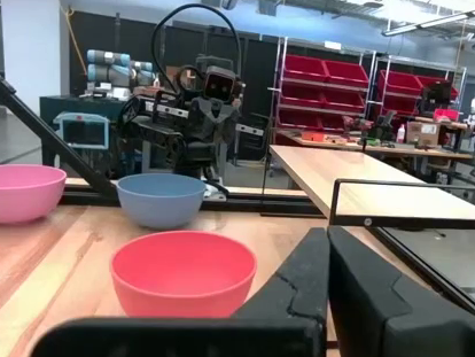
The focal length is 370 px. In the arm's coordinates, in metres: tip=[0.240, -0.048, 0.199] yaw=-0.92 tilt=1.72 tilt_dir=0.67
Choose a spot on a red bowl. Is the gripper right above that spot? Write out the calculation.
Red bowl: pixel (184, 270)
Where the gripper would land: below the picture
Gap right in the picture: about -0.115 m
Gap up in the picture: about 0.311 m
Picture right, in the arm's axes = (cos(yaw), sin(yaw)) = (cos(-0.92), sin(-0.92)) = (0.606, -0.796)
Picture up, in the arm's axes = (-sin(yaw), cos(yaw)) = (0.796, 0.606)
Move = gap right * picture right + gap up * picture up = -0.115 * (0.606, -0.796) + 0.311 * (0.796, 0.606) = (0.178, 0.280) m
Target = tip + move = (0.240, -0.048) + (0.178, 0.280) = (0.418, 0.232) m
Length of the move = sqrt(0.178^2 + 0.280^2) = 0.332 m
Lined up (within 0.02 m)? 0.332 >= 0.02, so no
